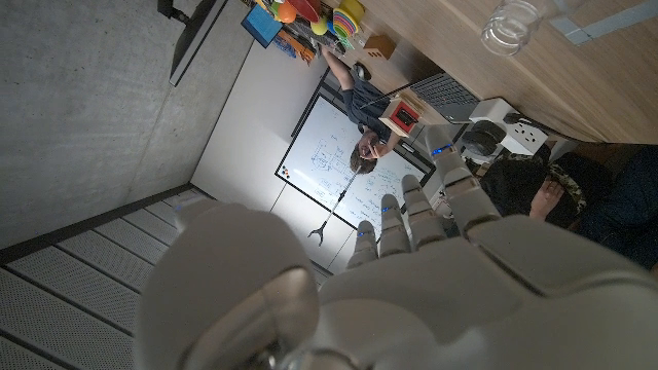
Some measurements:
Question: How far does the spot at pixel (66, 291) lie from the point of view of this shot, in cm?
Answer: Approx. 108.0 centimetres.

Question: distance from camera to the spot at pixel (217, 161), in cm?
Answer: Approx. 236.5 centimetres.

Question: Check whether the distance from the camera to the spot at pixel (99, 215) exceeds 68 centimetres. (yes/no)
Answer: Yes.

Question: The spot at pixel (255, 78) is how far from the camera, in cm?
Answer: Approx. 216.5 centimetres.

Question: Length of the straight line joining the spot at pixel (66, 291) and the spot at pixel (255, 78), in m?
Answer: Approx. 1.884 metres.

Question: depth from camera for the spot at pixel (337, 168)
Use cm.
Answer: Approx. 208.6 centimetres.

